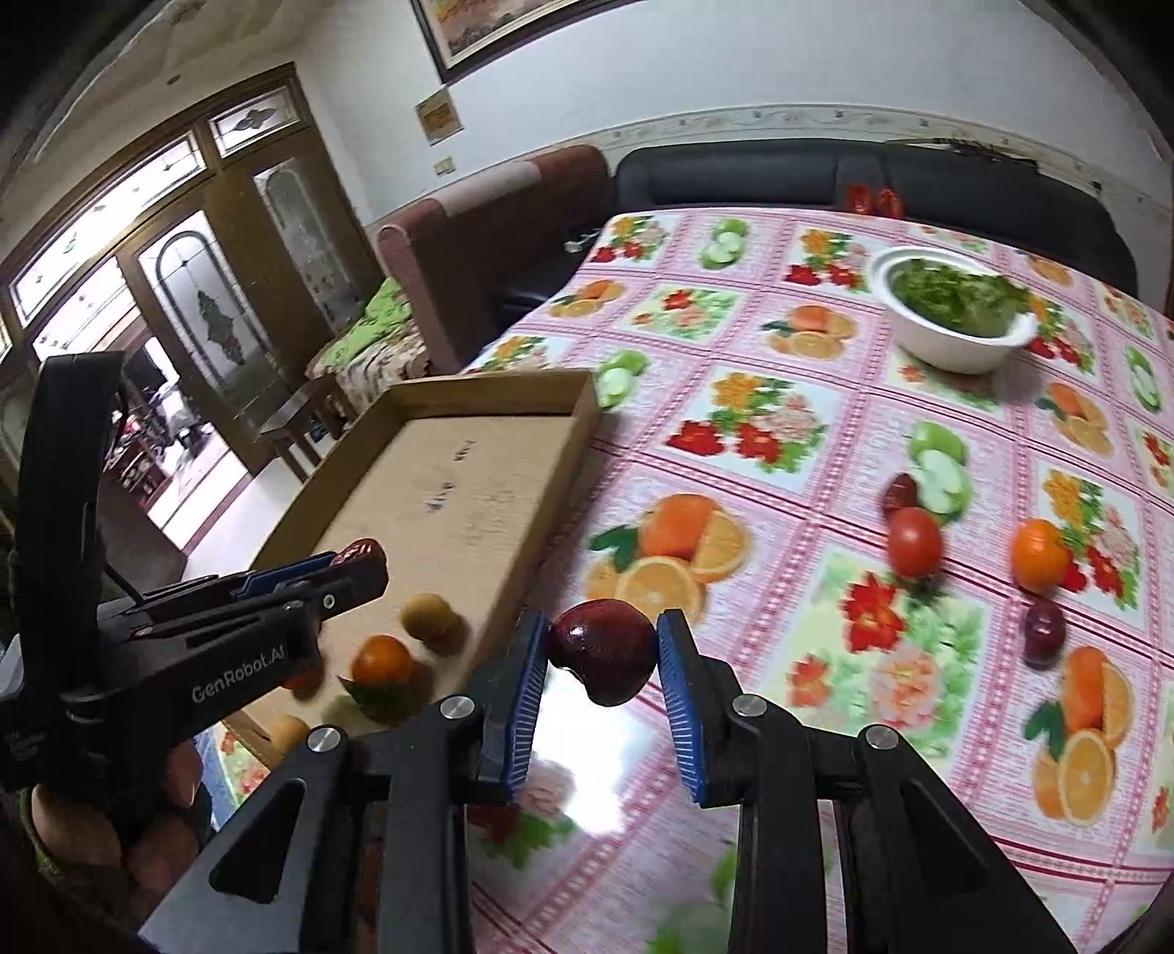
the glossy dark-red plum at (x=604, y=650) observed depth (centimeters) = 10.9
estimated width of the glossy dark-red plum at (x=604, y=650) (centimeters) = 2.9
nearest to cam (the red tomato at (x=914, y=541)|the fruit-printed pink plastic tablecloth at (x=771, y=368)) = red tomato
